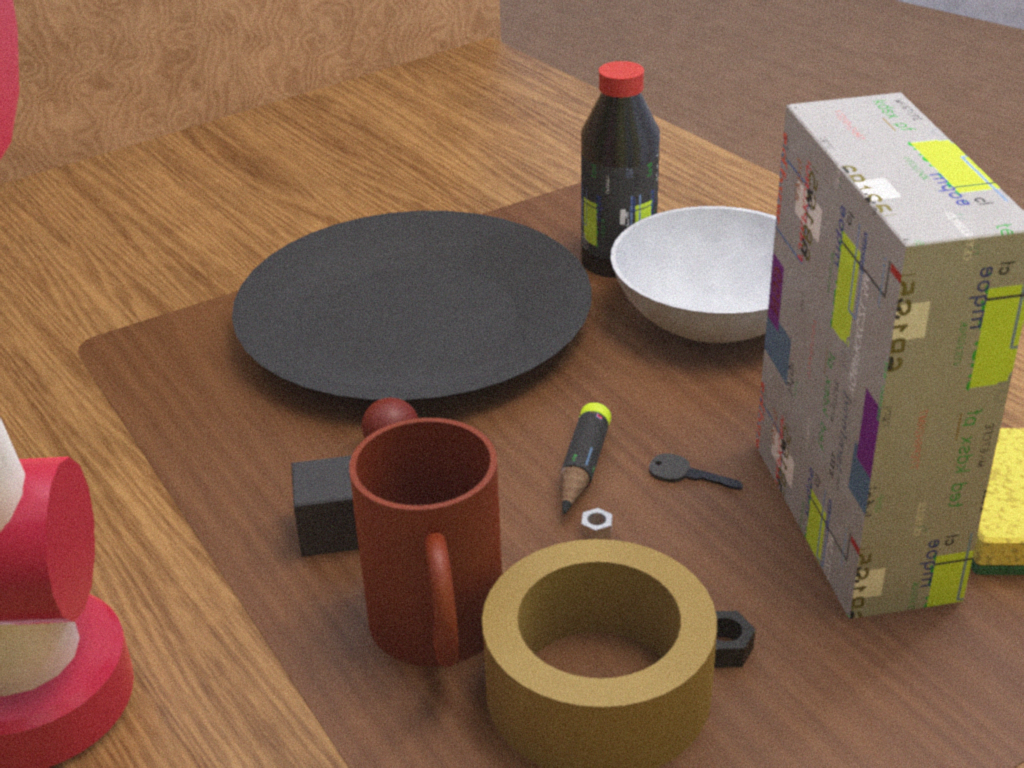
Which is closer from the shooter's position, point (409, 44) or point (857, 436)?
point (857, 436)

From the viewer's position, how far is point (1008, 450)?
30.40 inches

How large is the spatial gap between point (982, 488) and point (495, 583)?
0.239m

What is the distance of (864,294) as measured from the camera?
630 mm

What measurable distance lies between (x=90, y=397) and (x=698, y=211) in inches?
16.90

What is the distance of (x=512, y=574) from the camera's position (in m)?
0.669

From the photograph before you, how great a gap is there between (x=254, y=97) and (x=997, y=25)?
10.094 feet

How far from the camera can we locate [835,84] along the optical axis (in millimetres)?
3503

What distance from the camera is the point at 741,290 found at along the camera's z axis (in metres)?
0.959

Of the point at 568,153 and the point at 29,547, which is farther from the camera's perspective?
the point at 568,153

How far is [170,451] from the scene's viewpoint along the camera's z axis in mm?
837

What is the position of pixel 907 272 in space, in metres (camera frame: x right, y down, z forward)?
(0.168, -0.047, 0.587)

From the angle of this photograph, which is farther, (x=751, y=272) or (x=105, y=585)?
(x=751, y=272)

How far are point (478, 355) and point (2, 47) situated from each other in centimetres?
58.1

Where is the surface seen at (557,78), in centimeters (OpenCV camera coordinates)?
(4.2, -28.4, 128.7)

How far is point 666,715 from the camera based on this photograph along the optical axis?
61.4cm

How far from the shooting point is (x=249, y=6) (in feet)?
3.950
